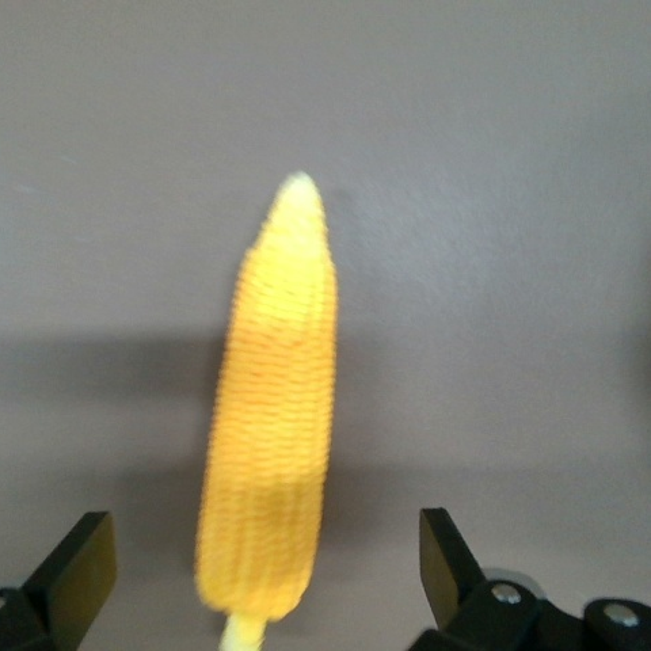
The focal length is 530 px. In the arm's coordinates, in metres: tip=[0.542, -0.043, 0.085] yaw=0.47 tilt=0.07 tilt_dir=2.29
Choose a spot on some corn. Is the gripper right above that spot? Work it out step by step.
Corn: at (259, 525)
Where the gripper would land: (275, 478)
Gap right in the picture ≈ -0.006 m
Gap up in the picture ≈ -0.019 m
Picture right, in the arm's axes = (cos(yaw), sin(yaw)) = (cos(0.47), sin(0.47)) = (0.892, 0.453)
Picture up, in the arm's axes = (-sin(yaw), cos(yaw)) = (-0.453, 0.892)
Move = gap right · picture right + gap up · picture up = -0.006 · (0.892, 0.453) + (-0.019) · (-0.453, 0.892) = (0.003, -0.020) m
Target = tip + move = (0.542, -0.043) + (0.003, -0.020) = (0.545, -0.063) m
Distance to move = √(0.003² + (-0.020)²) = 0.02022 m
Lined up (within 0.02 m)? 0.02022 ≥ 0.02, so no
